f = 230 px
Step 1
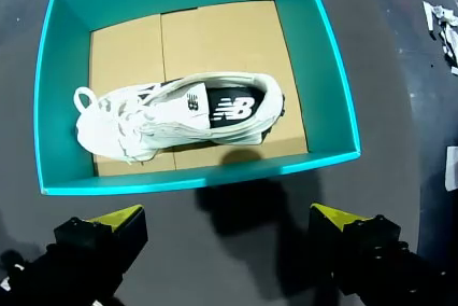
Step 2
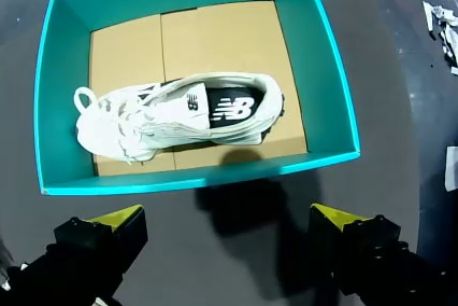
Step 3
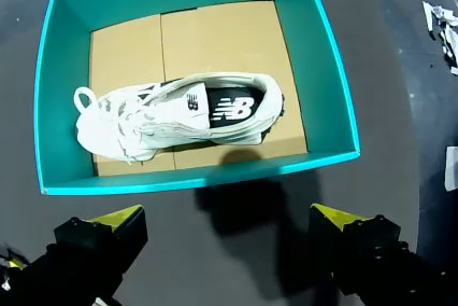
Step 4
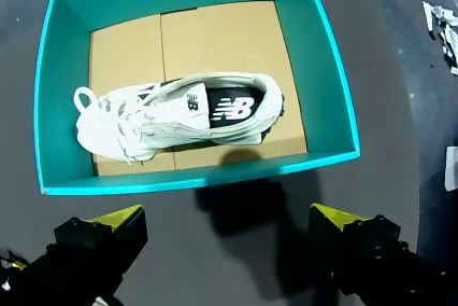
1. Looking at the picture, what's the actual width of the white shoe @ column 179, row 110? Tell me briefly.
The breadth of the white shoe @ column 179, row 110 is about 7.5cm.
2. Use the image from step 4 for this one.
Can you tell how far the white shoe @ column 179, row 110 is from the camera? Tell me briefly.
From the lens, the white shoe @ column 179, row 110 is about 25.1cm away.
